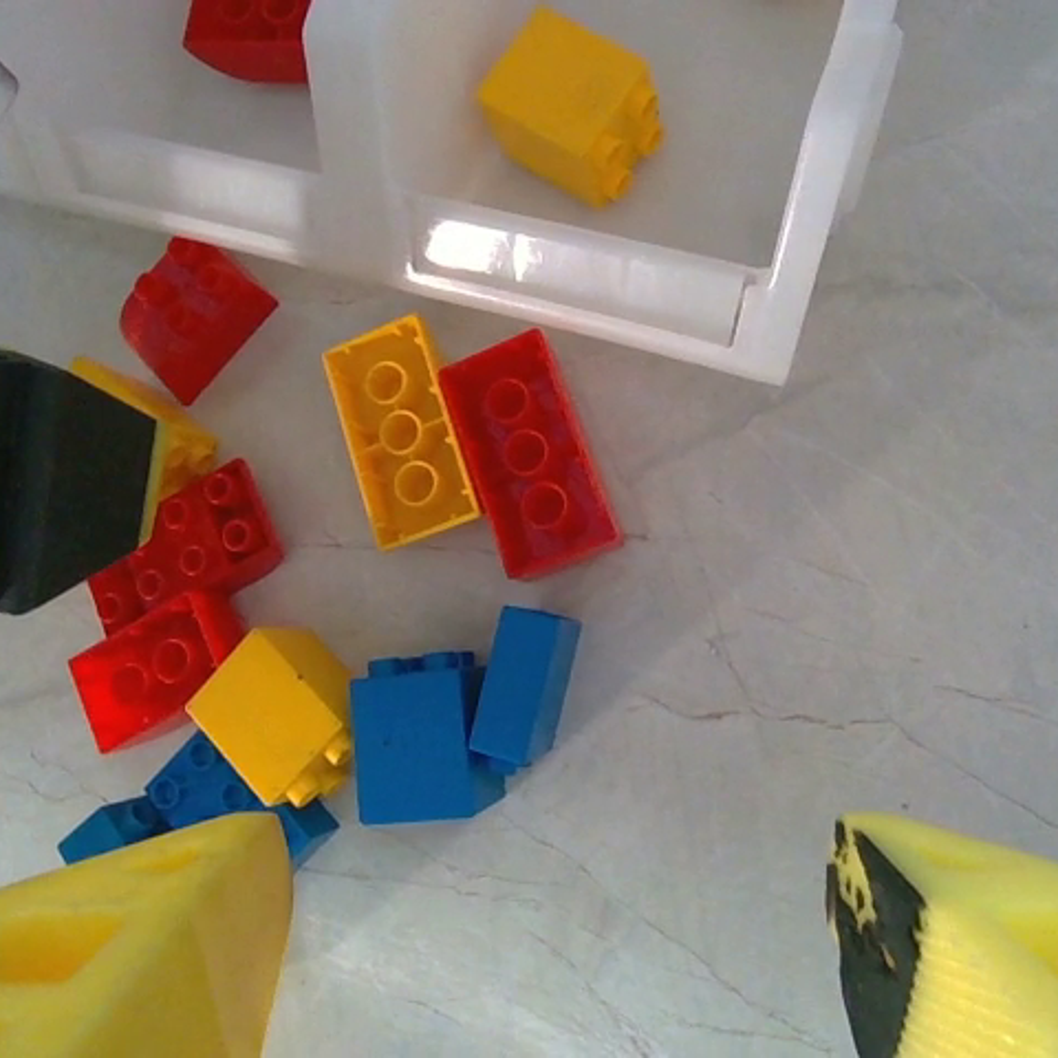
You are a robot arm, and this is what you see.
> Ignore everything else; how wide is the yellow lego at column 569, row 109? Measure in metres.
0.050 metres
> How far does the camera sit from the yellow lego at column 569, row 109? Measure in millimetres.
It's about 235 millimetres away.
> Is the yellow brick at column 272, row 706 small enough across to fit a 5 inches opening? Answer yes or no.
yes
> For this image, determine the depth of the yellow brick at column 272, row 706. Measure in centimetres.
23.8 centimetres, roughly.
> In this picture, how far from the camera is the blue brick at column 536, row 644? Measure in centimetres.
22.4 centimetres from the camera.
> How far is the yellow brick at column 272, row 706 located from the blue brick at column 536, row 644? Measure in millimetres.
I get 77 millimetres.
